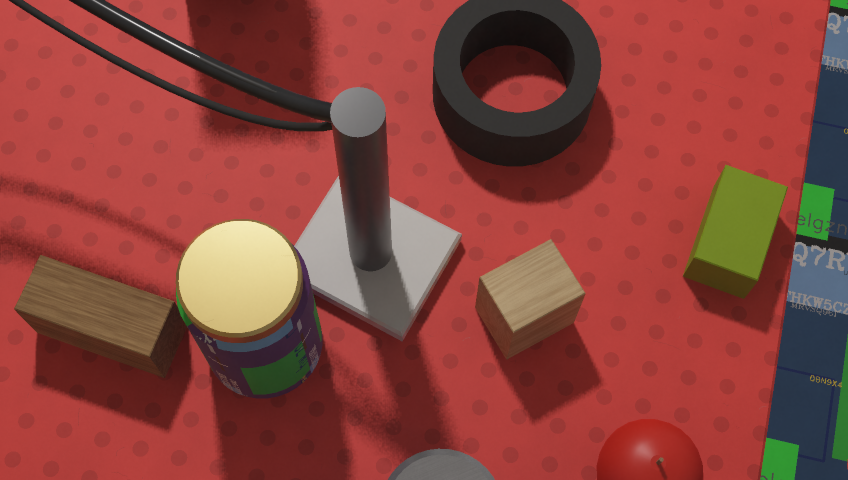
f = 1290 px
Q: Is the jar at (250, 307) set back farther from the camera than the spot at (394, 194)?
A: No
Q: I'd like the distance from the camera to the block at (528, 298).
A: The depth is 0.777 metres.
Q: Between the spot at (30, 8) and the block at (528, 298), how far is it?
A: ~0.344 metres
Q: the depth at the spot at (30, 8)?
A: That's 0.766 metres.
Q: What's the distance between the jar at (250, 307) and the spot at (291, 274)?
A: About 0.029 metres.
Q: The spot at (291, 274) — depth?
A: Estimated at 0.704 metres.
